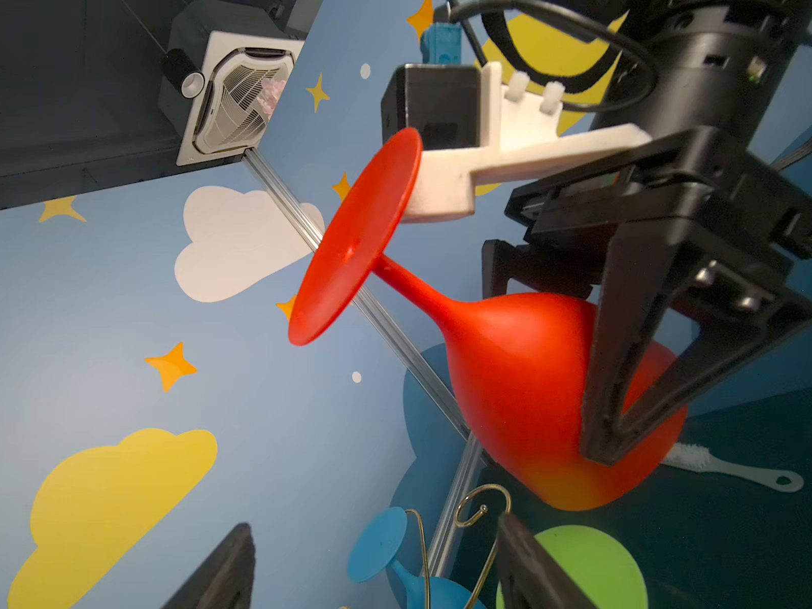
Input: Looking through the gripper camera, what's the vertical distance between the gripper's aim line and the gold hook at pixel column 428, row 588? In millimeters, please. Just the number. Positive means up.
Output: -261
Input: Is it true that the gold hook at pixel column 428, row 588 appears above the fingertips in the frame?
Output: no
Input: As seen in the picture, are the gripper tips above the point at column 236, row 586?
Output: yes
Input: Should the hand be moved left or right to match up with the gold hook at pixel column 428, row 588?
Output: right
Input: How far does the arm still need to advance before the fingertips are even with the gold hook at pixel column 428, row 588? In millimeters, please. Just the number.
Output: 123
